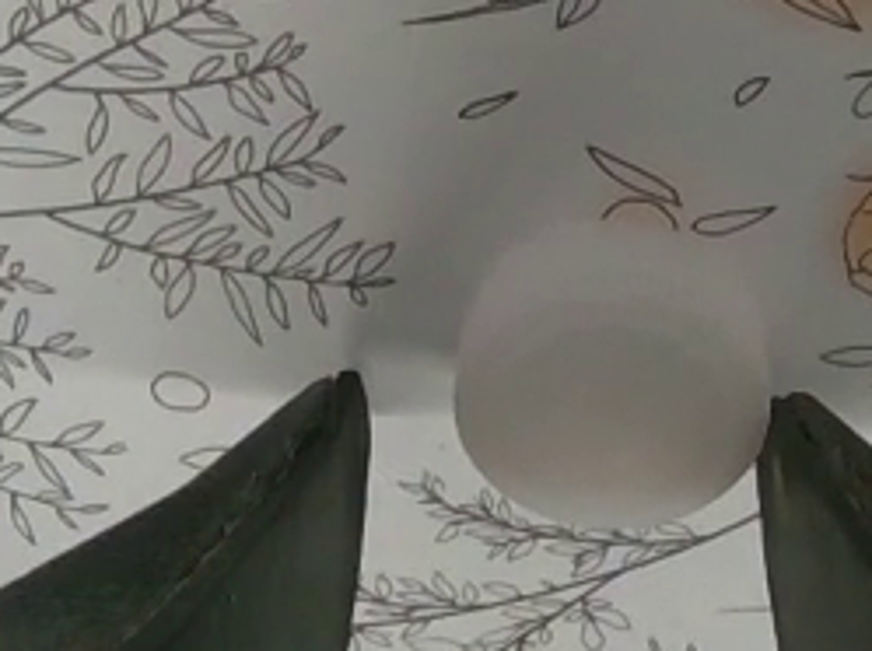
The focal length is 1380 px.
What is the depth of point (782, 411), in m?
0.13
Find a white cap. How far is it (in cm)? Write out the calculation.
Pixel: (611, 376)
Endpoints: (457, 374), (768, 374)
Size in the image = 768 − 457 = 311 px
Real size ≈ 3.3 cm
Distance from the camera = focal length × real size / size in the image = 1380 × 3.3 / 311 = 14.6 cm
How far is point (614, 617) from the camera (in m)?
0.17
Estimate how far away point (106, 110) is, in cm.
13.5
